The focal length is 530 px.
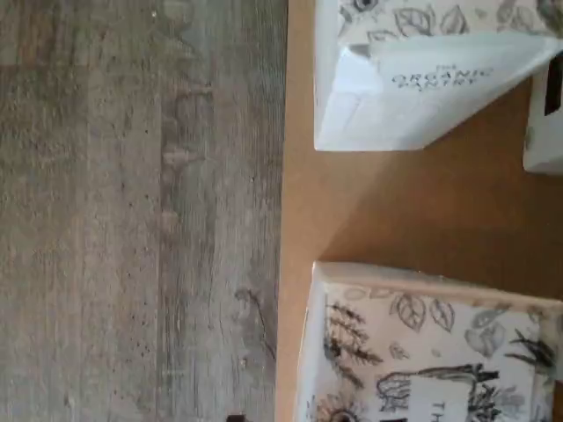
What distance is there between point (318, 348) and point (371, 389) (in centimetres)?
1.7

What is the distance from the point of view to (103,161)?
0.396m

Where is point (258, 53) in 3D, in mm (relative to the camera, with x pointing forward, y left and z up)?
(400, 23, 126)

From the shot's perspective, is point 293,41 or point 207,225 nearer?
point 293,41

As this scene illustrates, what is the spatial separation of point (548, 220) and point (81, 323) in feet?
1.069

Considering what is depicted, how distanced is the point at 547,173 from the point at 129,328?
0.301m

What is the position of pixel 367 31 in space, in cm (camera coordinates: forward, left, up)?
(14.3, -2.1, 5.1)

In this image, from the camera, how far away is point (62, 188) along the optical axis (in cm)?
39.5

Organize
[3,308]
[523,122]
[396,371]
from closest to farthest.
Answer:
[396,371]
[523,122]
[3,308]

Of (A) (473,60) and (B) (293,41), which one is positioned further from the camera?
(B) (293,41)

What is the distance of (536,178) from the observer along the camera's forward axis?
1.053 feet

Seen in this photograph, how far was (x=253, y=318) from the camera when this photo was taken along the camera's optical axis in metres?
0.395

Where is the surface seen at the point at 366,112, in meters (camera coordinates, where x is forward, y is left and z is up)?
(0.209, -0.030, 0.043)

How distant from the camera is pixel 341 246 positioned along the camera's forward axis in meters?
0.324

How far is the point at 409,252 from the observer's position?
323mm

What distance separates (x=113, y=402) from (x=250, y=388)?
0.329ft

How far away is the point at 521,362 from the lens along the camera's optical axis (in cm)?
13.4

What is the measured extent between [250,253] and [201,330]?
0.219 ft

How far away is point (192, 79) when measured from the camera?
0.399 m

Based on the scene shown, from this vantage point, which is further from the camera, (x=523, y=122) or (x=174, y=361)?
(x=174, y=361)

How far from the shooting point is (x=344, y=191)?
1.067 feet

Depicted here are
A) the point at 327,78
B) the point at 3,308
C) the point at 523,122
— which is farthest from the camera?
the point at 3,308

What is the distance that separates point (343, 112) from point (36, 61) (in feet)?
0.943
